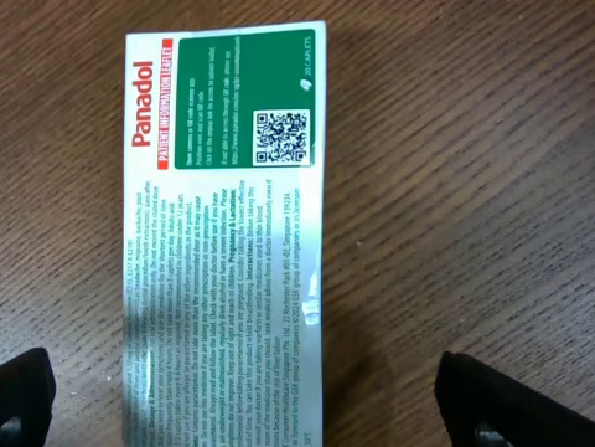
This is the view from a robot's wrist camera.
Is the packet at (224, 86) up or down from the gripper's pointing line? up
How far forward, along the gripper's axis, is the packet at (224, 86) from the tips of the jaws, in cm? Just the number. 3.2
